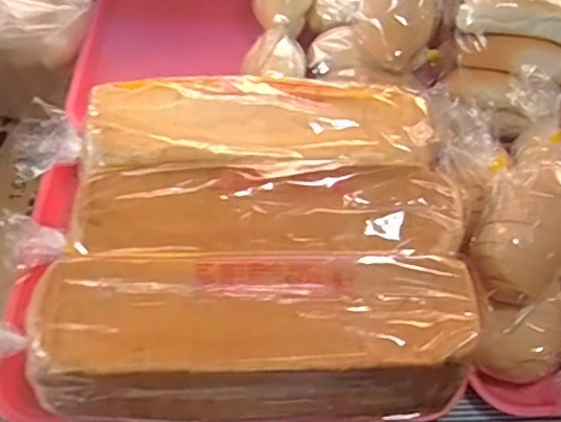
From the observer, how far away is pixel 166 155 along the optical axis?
0.585 m

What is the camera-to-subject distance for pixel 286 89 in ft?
2.091

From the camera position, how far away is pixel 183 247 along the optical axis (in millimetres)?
529

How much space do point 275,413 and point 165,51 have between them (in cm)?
46.4

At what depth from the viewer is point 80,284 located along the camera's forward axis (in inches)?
19.90

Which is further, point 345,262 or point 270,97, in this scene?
point 270,97

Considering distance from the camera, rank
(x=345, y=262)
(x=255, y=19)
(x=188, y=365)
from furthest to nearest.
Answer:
1. (x=255, y=19)
2. (x=345, y=262)
3. (x=188, y=365)

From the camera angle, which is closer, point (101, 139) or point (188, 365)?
point (188, 365)

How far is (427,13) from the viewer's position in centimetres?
68.8

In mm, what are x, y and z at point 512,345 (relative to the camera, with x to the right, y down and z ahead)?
(201, 117, 554)

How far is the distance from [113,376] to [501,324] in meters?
0.321

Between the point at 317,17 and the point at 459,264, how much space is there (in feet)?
1.243

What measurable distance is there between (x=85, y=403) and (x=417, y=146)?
1.151 ft

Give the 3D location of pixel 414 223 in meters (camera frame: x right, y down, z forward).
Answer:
(0.115, 0.011, 0.549)

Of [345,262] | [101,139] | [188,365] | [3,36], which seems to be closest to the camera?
[188,365]

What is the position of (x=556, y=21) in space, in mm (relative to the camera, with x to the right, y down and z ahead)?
(297, -204, 669)

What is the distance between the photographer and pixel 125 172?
579 millimetres

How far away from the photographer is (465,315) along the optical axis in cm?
50.1

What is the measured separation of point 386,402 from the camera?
1.768 ft

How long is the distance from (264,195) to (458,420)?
0.870 feet

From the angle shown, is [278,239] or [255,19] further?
[255,19]

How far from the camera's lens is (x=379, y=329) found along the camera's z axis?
496mm

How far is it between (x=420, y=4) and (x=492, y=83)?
4.61 inches
